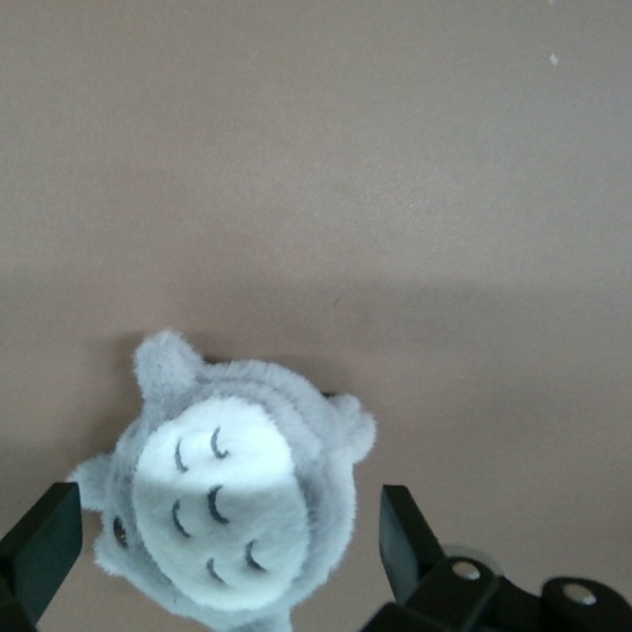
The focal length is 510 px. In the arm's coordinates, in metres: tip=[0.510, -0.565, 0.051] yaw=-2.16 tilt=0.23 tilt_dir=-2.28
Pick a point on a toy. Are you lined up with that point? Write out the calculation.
Toy: at (221, 507)
Spot straight below the gripper: (230, 514)
Gap right in the picture ≈ -0.005 m
Gap up in the picture ≈ 0.010 m
Picture right, in the arm's axes = (cos(yaw), sin(yaw)) = (cos(-2.16), sin(-2.16)) = (-0.556, -0.831)
Picture up, in the arm's axes = (-sin(yaw), cos(yaw)) = (0.831, -0.556)
Move = gap right × picture right + gap up × picture up = -0.005 × (-0.556, -0.831) + 0.010 × (0.831, -0.556) = (0.011, -0.001) m
Goal = tip + move = (0.510, -0.565) + (0.011, -0.001) = (0.521, -0.566) m
Distance to move = √(0.011² + (-0.001)²) = 0.011 m
Lined up (within 0.02 m)? 0.011 < 0.02, so yes
